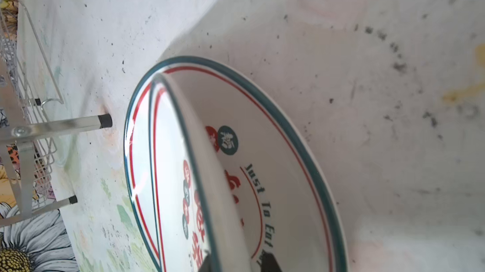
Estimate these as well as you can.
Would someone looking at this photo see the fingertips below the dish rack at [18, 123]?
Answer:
Yes.
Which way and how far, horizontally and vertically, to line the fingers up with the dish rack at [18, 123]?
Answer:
0.209 metres to the left; 0.003 metres up.
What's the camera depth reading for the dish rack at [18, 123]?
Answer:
Approx. 0.216 metres.
